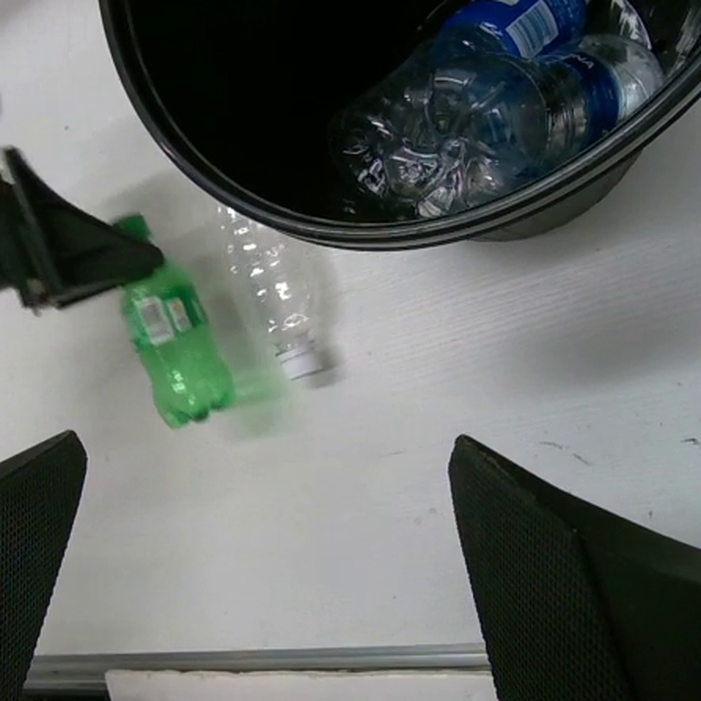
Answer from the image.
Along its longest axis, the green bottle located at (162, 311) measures 0.11 m.
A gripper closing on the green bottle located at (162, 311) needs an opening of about 0.06 m.
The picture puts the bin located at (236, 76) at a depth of 0.29 m.
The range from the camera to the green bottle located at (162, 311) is 0.44 m.
